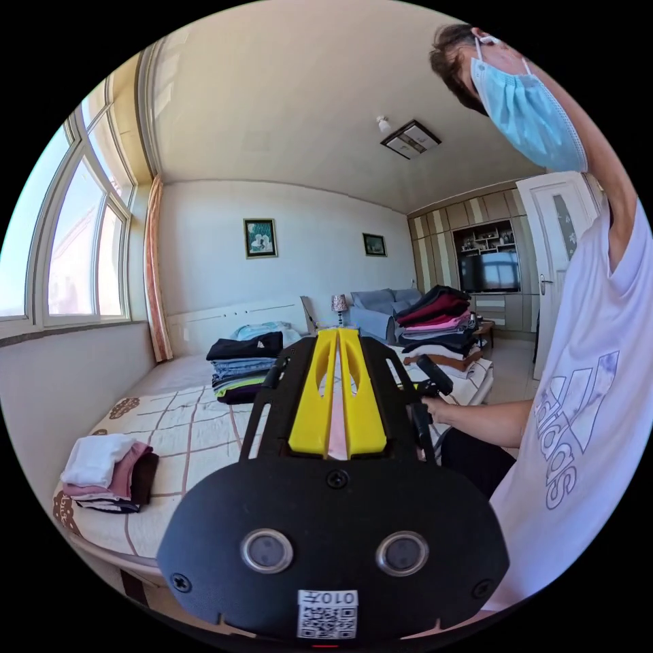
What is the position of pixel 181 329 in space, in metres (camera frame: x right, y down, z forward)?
(-1.861, -0.039, 1.983)

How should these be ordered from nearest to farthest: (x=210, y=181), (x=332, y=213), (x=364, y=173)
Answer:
(x=210, y=181), (x=364, y=173), (x=332, y=213)

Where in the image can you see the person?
[585,422]

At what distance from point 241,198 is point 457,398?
3333mm

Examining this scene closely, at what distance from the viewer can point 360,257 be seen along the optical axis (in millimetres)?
3254

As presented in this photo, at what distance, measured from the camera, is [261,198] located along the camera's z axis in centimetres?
239.7

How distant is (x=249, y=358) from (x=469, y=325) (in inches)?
42.41

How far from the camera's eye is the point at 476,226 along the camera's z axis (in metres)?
2.689

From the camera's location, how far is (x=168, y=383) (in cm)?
108.0

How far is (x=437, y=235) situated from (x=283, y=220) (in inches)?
123.11

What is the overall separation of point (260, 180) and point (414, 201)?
121.69 inches

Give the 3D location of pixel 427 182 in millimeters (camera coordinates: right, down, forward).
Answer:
(1773, -2713, 2540)

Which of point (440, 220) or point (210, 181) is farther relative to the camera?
point (440, 220)

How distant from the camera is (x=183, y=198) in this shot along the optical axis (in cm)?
183.4

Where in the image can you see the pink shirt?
(338, 422)

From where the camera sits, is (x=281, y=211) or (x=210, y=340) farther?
(x=281, y=211)

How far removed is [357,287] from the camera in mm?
3247

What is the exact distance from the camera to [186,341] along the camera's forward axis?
2004 mm

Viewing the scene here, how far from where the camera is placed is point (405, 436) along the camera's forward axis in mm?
62
